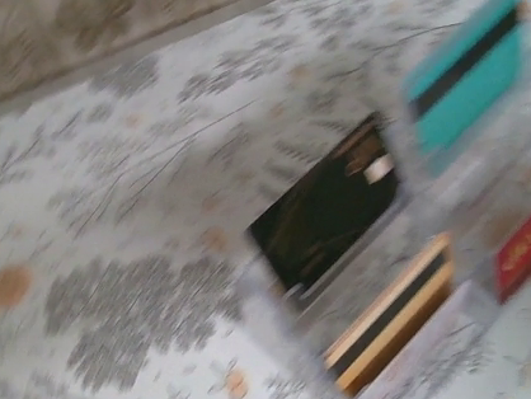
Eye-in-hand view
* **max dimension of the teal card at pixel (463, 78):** 0.08 m
